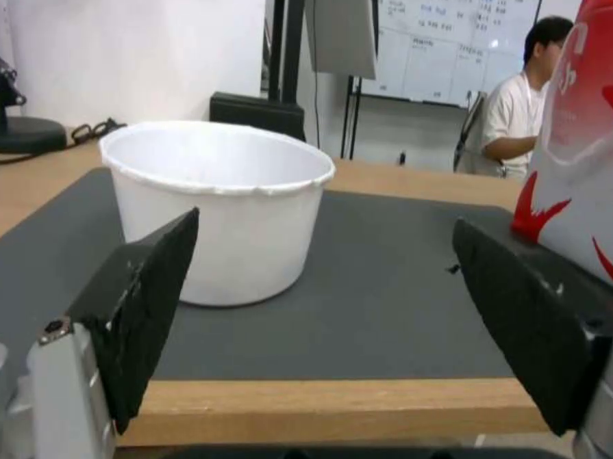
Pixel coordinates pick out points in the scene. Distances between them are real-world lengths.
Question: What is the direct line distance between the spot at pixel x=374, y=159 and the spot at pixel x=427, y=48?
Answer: 0.83 m

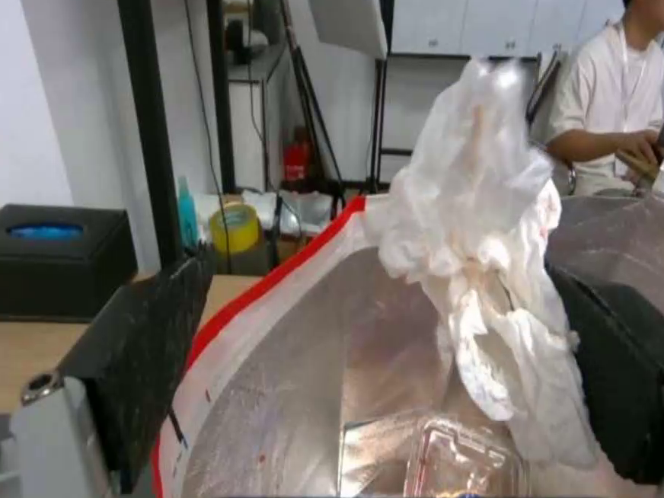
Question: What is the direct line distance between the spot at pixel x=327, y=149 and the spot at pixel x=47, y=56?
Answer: 2.23 m

